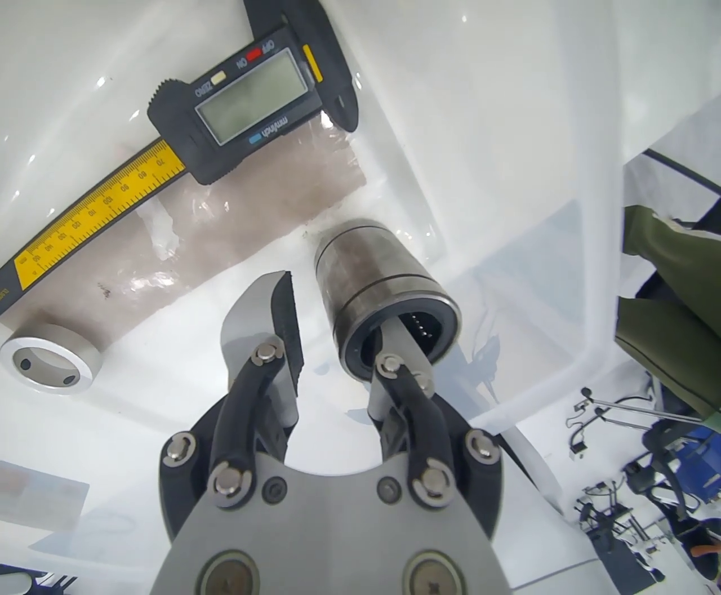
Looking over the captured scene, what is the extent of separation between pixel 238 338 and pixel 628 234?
1098 millimetres

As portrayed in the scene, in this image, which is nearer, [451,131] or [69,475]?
[451,131]

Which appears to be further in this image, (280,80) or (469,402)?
(469,402)

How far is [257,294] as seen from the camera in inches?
4.53

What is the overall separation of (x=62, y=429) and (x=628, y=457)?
482.3 cm

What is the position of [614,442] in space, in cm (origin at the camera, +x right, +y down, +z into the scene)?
(283.2, 146.2, 256.0)

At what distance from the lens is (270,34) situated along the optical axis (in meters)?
0.087

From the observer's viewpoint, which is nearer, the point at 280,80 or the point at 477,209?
the point at 280,80

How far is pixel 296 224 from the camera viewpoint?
0.143 m

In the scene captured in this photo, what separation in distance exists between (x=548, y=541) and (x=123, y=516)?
0.518m

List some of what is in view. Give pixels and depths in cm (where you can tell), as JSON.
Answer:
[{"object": "digital caliper", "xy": [248, 108], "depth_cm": 9.7}, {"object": "brownish plastic packet", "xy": [225, 224], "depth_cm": 13.5}, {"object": "flat metal ring", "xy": [49, 361]}, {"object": "clear bin", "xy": [507, 168]}, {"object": "linear bearing", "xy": [373, 280], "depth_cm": 10.3}]

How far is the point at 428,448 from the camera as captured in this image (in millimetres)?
67

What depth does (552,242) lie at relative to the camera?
18.4 cm

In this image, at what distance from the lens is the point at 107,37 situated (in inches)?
3.43

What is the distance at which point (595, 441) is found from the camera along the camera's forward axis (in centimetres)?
244.1

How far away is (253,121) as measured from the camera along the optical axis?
0.327ft

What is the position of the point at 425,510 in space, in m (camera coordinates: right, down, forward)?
(0.018, 0.045, 0.056)

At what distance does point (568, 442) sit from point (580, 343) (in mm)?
3277
